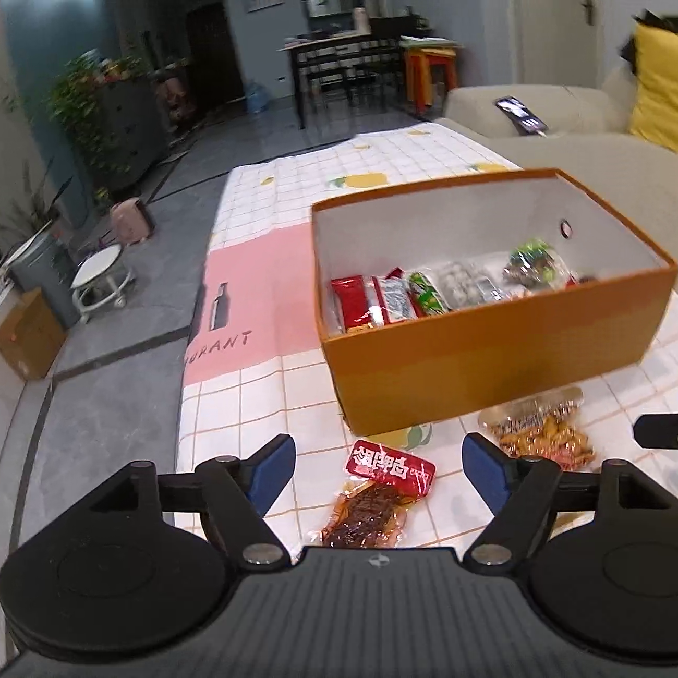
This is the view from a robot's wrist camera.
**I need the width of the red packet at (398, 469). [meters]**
Looks like 0.027 m.

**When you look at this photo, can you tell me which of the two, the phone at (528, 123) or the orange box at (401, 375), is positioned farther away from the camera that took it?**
The phone is farther.

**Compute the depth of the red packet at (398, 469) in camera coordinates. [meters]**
Depth: 0.275 m.

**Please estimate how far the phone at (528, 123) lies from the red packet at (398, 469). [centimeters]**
Straight line: 95.9 cm.

